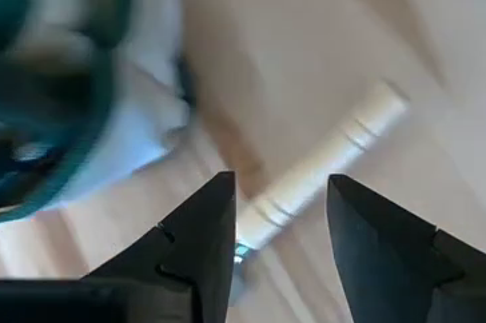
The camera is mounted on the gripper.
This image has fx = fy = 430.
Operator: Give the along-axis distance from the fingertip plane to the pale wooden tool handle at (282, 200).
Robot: About 7.1 centimeters along the axis.
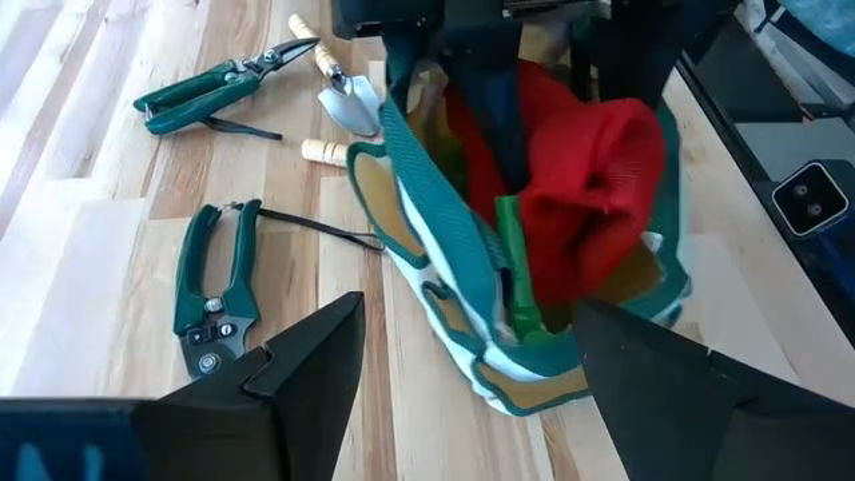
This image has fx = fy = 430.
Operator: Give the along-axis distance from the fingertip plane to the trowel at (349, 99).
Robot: About 31.9 centimeters along the axis.
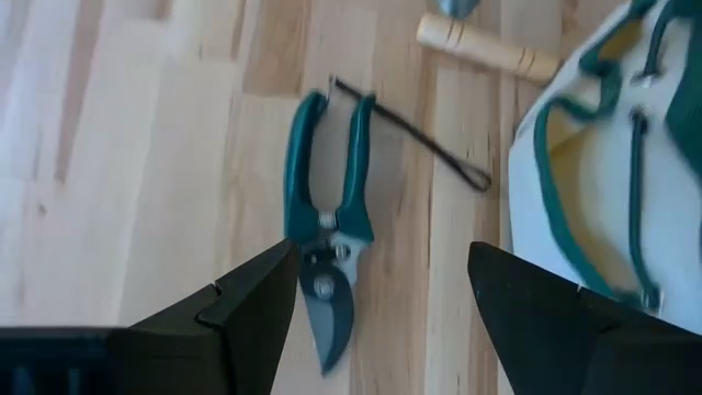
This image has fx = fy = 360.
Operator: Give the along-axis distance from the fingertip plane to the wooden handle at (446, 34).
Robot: About 15.7 centimeters along the axis.
